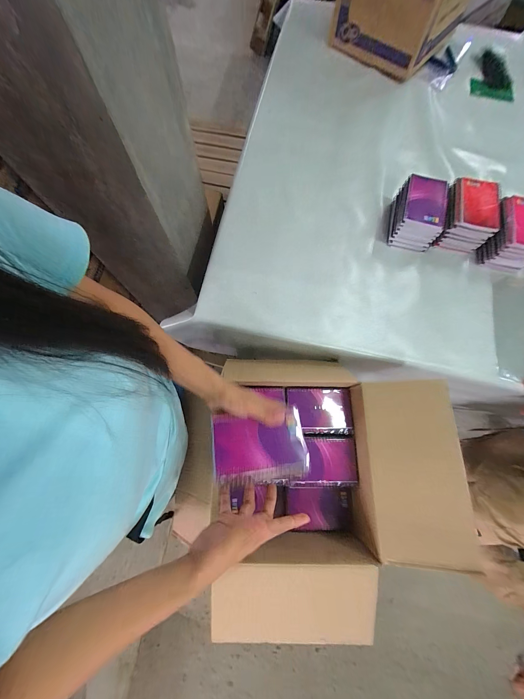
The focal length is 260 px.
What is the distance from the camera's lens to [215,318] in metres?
0.582

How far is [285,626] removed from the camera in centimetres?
42.9

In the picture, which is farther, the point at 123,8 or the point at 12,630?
the point at 123,8

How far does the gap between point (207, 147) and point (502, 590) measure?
2691 millimetres

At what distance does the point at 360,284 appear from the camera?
62.7 centimetres

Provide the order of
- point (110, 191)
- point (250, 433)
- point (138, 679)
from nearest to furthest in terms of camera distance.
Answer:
1. point (250, 433)
2. point (110, 191)
3. point (138, 679)

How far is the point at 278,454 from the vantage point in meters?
0.360

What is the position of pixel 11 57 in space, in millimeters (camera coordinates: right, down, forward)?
(-328, -381, 330)

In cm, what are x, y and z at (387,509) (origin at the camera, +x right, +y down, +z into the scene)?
(22.1, 28.4, 46.7)

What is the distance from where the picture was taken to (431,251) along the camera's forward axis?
66.0 centimetres

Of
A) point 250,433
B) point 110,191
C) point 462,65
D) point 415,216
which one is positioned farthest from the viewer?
point 462,65

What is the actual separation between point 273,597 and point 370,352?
0.484 metres

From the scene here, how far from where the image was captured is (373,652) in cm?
119.9

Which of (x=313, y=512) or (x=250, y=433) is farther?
(x=313, y=512)

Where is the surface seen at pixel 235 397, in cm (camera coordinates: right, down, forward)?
(-4.0, 7.0, 38.1)

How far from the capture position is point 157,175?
23.12 inches

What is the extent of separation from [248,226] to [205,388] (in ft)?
1.456

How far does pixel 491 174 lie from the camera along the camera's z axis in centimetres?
77.8

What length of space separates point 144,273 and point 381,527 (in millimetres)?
901

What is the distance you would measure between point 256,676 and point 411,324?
5.455 feet

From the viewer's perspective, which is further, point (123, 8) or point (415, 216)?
point (415, 216)

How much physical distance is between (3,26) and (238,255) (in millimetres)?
437

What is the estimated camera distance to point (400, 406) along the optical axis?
485 mm
